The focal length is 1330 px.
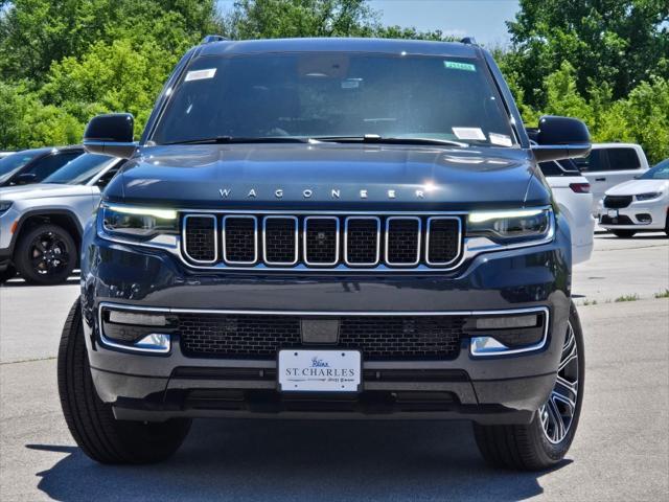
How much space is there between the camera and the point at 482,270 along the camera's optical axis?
196 inches

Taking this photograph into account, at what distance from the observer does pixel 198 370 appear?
16.4 ft

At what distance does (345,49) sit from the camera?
6688 mm

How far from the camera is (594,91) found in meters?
58.1

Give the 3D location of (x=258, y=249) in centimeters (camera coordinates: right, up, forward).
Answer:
(-28, 1, 498)

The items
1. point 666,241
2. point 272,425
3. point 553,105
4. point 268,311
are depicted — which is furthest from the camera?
point 553,105

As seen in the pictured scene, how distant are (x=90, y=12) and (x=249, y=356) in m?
72.7

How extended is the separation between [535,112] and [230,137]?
5384 cm

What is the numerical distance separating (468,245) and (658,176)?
860 inches

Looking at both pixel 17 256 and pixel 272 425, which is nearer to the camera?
pixel 272 425

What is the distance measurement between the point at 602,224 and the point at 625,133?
971 inches

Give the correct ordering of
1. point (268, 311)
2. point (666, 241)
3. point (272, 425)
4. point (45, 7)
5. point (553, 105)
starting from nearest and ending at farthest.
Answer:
point (268, 311), point (272, 425), point (666, 241), point (553, 105), point (45, 7)

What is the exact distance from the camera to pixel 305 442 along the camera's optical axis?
6445 millimetres

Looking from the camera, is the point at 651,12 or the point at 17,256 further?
the point at 651,12

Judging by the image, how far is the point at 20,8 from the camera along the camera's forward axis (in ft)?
230

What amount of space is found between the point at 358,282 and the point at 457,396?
582 millimetres

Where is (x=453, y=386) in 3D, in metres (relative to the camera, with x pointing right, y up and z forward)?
(0.44, -0.51, 4.98)

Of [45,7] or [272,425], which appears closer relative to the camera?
[272,425]

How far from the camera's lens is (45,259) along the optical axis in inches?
643

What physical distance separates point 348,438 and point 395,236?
1.84 metres

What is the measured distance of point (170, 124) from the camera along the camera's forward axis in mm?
6340

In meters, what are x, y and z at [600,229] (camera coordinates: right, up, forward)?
(5.93, 0.48, 29.75)

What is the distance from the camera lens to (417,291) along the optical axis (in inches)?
193
